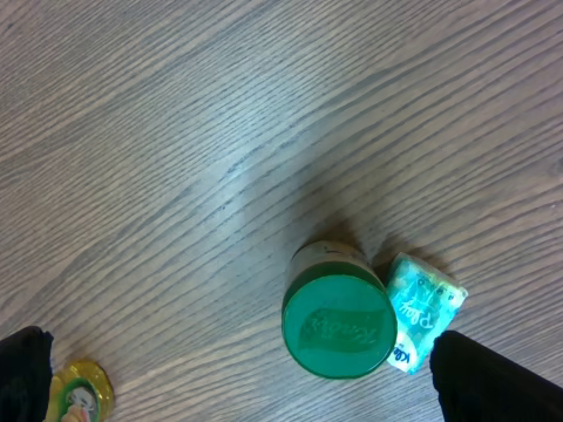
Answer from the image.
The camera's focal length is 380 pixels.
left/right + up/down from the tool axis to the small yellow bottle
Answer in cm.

Left by 14.1cm, then down by 19.7cm.

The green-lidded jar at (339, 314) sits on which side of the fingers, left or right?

Right.

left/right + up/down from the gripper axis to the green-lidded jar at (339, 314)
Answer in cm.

Right by 4.9cm, then down by 7.1cm.

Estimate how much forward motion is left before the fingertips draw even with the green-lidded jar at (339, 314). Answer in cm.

9.9cm.

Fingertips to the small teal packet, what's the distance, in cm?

21.1cm.

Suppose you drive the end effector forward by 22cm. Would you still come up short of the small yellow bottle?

No.

